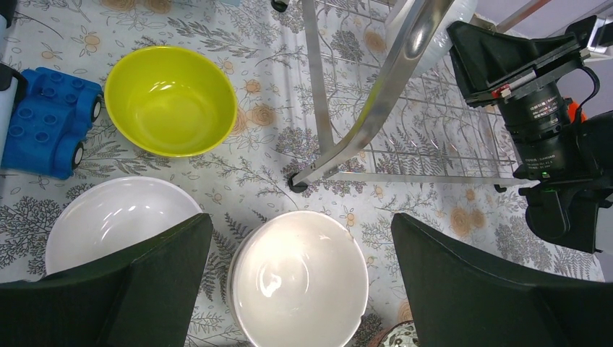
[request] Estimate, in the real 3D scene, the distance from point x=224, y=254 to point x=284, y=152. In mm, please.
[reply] 136
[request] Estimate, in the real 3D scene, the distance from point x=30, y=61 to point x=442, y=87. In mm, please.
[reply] 562
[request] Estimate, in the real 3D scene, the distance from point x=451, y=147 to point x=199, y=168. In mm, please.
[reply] 396
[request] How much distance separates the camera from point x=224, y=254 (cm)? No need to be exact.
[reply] 31
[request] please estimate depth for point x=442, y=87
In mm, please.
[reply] 546
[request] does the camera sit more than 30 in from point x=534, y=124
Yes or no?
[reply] No
